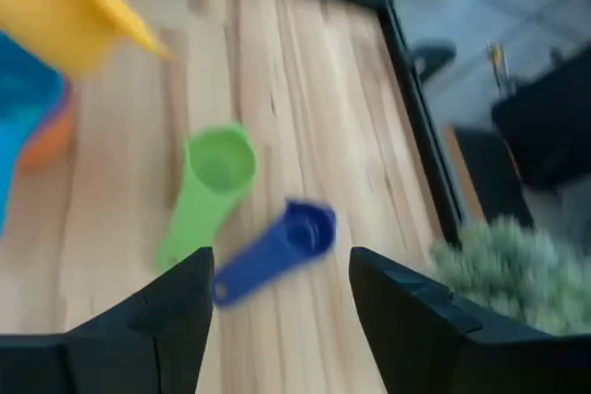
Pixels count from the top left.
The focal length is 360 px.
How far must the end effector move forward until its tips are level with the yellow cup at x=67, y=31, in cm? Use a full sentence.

Along the tool axis, the yellow cup at x=67, y=31 sits beyond the tool tip by 7.7 cm.

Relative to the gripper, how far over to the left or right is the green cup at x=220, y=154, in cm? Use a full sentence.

Seen from the wrist camera, the green cup at x=220, y=154 is offset from the fingertips by 3.9 cm left.

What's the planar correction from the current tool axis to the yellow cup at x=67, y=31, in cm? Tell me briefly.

The gripper should go 9.4 cm left and 7.1 cm up.

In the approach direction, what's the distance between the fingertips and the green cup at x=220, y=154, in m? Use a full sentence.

Projected onto the approach axis, the distance from the fingertips to the green cup at x=220, y=154 comes to 0.199 m.

